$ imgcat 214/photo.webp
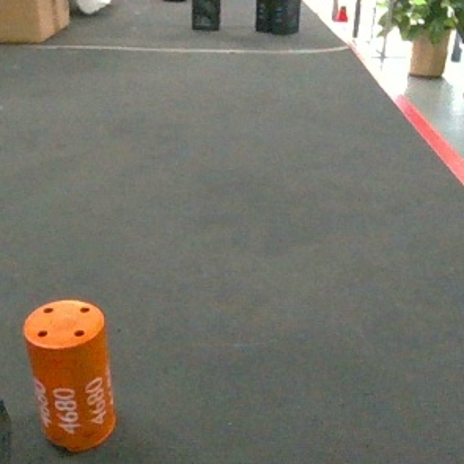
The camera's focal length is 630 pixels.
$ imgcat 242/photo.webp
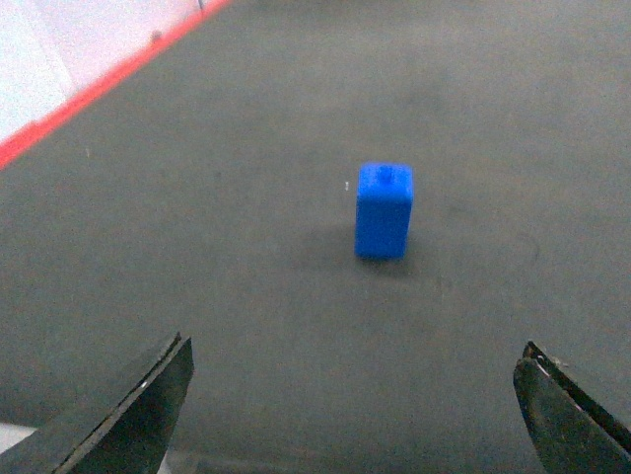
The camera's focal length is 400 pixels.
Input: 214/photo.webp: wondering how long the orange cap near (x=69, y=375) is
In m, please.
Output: About 0.089 m
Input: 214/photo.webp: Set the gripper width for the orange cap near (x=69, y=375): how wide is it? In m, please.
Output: About 0.041 m
